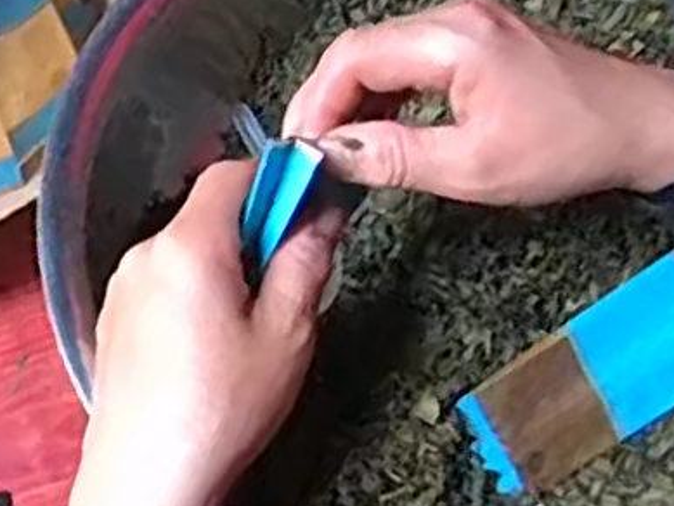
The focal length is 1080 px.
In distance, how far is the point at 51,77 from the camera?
513 millimetres

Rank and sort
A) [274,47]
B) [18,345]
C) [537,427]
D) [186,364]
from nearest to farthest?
[186,364], [537,427], [18,345], [274,47]

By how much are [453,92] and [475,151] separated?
0.072 ft

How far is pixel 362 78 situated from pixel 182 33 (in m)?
0.252

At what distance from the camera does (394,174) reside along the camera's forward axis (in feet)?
1.239

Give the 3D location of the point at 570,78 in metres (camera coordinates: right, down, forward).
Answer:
(0.077, -0.057, 0.365)

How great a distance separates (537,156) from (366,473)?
14.1 cm

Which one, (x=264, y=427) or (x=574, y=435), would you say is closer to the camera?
(x=264, y=427)

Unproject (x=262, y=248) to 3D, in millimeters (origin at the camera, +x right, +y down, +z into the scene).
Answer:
(-26, -2, 376)

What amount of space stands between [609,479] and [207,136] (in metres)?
0.246

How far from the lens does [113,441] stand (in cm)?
35.6

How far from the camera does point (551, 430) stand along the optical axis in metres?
0.449

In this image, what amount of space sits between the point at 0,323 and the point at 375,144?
222mm

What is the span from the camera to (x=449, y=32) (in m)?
0.361

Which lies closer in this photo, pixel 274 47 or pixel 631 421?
pixel 631 421

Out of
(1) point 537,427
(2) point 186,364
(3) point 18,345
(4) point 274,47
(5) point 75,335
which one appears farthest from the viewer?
(4) point 274,47

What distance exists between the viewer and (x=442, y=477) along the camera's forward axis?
0.426 m

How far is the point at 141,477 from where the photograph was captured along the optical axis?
0.348 m

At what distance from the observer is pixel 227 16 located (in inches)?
23.07

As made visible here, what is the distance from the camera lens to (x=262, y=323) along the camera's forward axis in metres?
0.361

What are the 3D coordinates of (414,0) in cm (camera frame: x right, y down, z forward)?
(3.7, -12.1, 52.4)

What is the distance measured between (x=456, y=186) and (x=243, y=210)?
0.073m
